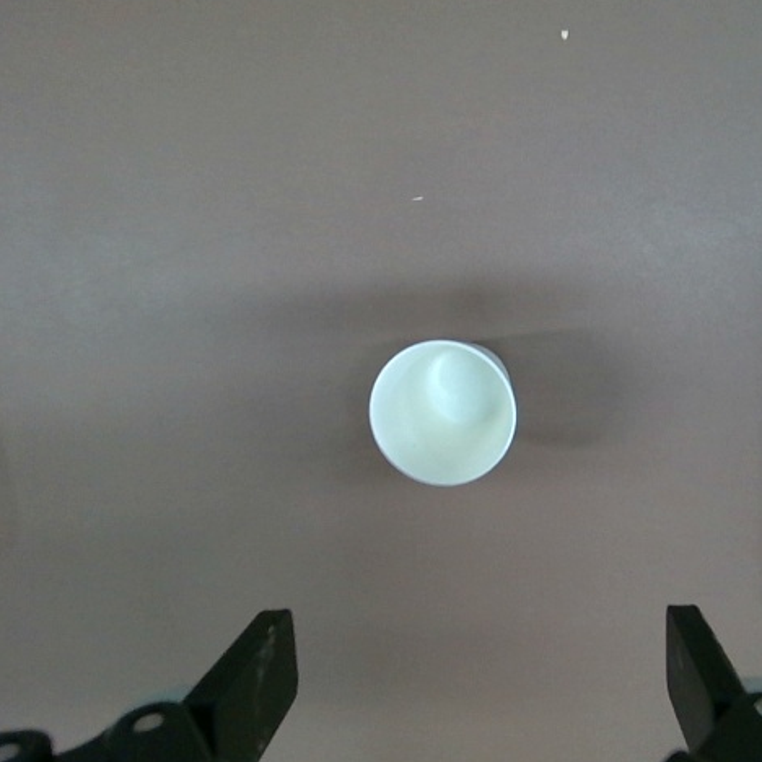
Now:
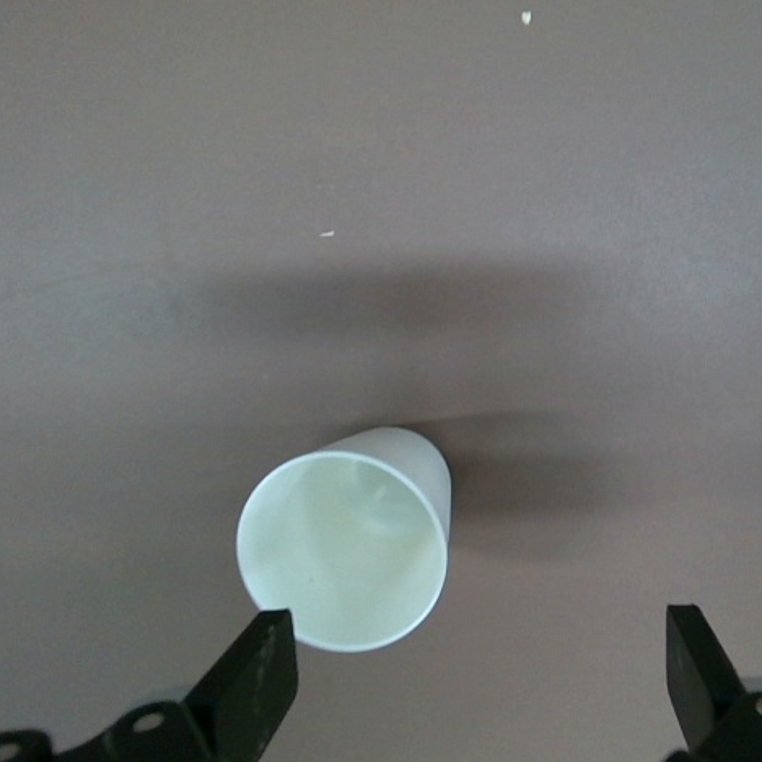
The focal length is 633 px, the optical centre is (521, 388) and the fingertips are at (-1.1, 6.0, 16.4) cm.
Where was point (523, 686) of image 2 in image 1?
[564, 543]
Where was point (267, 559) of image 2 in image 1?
[387, 426]
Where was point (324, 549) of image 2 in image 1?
[420, 429]
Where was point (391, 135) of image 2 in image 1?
[464, 124]
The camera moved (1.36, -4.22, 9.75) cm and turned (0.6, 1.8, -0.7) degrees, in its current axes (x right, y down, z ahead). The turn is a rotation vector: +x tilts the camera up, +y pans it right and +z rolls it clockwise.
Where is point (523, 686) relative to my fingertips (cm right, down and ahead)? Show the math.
Same point in image 1: (564, 543)
Lens distortion: small
Corrected for the turn = (564, 543) rotated by (-0.6, -1.8, 0.7) degrees = (542, 550)
Disparity in y = 550 - 686 = -136 px
Pixels from centre = 550 - 388 = 162 px
Depth = (focal length * move down - pixels from centre * move ahead) / disparity = (633 * (-4.22) - 162 * 9.75) / (-136) = (-2671.26 - 1579.5) / (-136) = -4250.76 / (-136) = 31.3 cm
Right of the camera = (x - centre x) * depth / focal length = (523 - 521) * 31.3 / 633 = 0.1 cm
Down from the camera = (y - centre y) * depth / focal length = (686 - 388) * 31.3 / 633 = 14.7 cm
From the fingertips = (right, down, depth) - fingertips = (0.1, 14.7, 31.3) - (-1.1, 6.0, 16.4) = (1.2, 8.7, 14.9) cm
Between the fingers? no
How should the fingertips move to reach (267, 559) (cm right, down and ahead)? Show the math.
Same point in image 1: (387, 426)
Lens distortion: small
Corrected for the turn = (387, 426) rotated by (-0.6, -1.8, 0.7) degrees = (365, 431)
Disparity in y = 431 - 559 = -128 px
Pixels from centre = 431 - 388 = 43 px
Depth = (focal length * move down - pixels from centre * move ahead) / disparity = (633 * (-4.22) - 43 * 9.75) / (-128) = (-2671.26 - 419.25) / (-128) = -3090.51 / (-128) = 24.1 cm
Right of the camera = (x - centre x) * depth / focal length = (267 - 521) * 24.1 / 633 = -9.7 cm
Down from the camera = (y - centre y) * depth / focal length = (559 - 388) * 24.1 / 633 = 6.5 cm
From the fingertips = (right, down, depth) - fingertips = (-9.7, 6.5, 24.1) - (-1.1, 6.0, 16.4) = (-8.6, 0.5, 7.7) cm
Between the fingers? no
